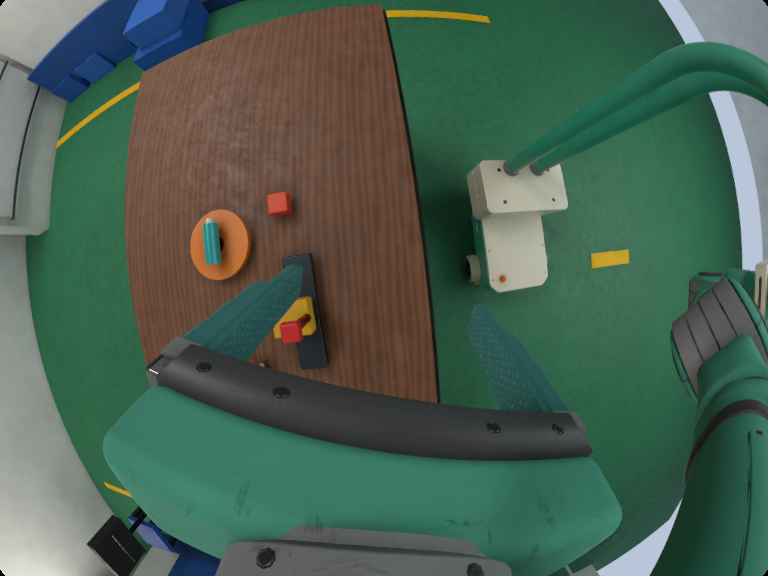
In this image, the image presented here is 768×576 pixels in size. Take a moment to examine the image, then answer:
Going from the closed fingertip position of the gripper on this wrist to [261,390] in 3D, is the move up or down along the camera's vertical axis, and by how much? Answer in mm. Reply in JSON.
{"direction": "down", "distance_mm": 18}

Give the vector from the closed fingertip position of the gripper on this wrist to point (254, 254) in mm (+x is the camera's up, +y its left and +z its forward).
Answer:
(93, 328, 462)

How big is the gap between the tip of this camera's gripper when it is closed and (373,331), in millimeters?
503

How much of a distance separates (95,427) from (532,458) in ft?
11.63

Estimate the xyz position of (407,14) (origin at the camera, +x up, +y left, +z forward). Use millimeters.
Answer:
(1916, -165, 1358)

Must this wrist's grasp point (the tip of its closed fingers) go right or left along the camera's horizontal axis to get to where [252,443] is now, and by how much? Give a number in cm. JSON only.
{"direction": "left", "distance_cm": 3.0}

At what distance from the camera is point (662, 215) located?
62.47 inches

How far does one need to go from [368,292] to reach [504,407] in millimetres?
576

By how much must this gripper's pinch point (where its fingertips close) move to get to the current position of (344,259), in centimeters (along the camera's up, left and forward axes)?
(7.7, 9.7, 47.3)

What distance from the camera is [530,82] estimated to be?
1.45 m

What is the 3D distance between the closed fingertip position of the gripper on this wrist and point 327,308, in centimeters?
50.4

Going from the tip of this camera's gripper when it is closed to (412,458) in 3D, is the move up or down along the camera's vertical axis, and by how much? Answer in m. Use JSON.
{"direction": "down", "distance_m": 0.030}

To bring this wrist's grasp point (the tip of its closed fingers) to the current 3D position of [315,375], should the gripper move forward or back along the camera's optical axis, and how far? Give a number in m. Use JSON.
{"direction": "forward", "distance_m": 0.498}

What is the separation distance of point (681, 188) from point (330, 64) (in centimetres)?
319.3

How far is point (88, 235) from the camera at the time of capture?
1.40 metres

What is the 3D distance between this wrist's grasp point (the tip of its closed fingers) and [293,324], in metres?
0.30

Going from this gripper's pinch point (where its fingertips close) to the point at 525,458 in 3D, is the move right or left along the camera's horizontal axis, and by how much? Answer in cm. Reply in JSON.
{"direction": "right", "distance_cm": 3.5}

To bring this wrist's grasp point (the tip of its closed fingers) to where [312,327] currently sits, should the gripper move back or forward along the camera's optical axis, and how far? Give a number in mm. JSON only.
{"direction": "forward", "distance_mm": 411}

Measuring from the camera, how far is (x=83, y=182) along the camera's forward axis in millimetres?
1350

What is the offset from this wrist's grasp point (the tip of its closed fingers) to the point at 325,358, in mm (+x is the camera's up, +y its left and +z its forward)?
(-162, 144, 462)
